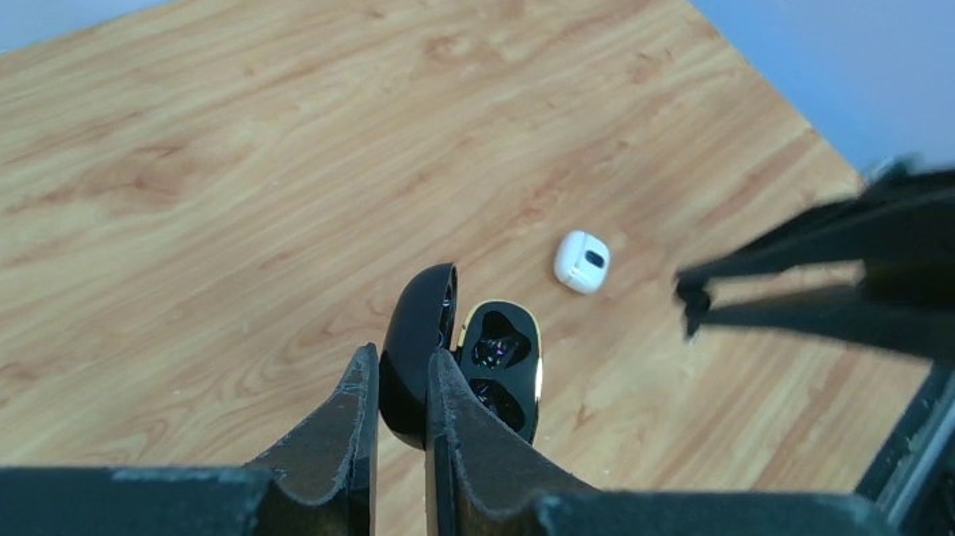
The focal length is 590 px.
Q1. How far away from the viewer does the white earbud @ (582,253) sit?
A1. Depth: 0.500 m.

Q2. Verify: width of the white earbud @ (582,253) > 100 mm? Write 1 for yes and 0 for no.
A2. 0

